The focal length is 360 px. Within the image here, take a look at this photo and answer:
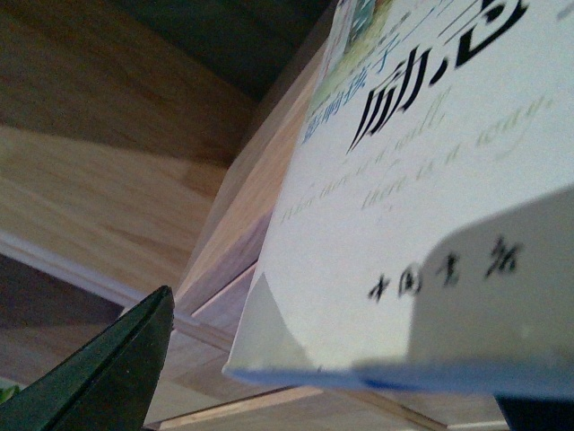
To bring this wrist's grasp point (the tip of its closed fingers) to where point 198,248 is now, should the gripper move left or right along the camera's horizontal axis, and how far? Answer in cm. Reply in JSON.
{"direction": "left", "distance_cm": 8.1}

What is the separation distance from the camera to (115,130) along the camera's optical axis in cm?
32.7

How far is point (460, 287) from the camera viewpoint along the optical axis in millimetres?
44

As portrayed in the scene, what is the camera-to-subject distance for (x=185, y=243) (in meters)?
0.310

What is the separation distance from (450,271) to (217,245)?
0.652 ft

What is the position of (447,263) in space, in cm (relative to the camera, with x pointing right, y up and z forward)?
(2.2, -0.6, 4.8)

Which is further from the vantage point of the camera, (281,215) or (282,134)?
(282,134)

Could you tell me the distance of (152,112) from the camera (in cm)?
36.5

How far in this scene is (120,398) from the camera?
7.4 centimetres

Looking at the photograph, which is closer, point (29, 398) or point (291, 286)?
point (29, 398)

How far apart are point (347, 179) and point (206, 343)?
0.263m

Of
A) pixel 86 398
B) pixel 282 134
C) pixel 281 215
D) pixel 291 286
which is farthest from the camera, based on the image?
pixel 282 134

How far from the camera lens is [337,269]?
0.234 feet

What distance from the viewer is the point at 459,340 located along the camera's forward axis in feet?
0.134

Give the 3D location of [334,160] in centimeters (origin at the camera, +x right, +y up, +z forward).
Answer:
(1.4, 1.7, 10.3)

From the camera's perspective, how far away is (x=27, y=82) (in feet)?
0.989

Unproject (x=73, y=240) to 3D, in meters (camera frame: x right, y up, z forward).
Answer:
(-0.156, -0.015, 0.258)

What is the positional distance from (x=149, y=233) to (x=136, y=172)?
61mm

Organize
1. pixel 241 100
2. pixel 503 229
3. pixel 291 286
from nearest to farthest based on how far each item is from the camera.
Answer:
pixel 503 229 < pixel 291 286 < pixel 241 100

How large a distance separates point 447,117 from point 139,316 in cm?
7.8

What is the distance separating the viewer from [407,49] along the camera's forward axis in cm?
9.8

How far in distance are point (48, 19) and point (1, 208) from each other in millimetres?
222

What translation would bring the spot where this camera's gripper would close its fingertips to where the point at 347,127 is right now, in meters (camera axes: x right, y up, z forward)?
(0.010, 0.050, 0.007)

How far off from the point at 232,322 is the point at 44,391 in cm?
21.4

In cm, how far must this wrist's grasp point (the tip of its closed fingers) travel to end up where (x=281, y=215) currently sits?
3.3

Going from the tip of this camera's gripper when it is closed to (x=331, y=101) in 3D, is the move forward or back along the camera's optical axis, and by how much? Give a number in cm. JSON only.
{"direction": "forward", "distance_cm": 3.5}

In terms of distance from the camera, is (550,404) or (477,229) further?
(550,404)
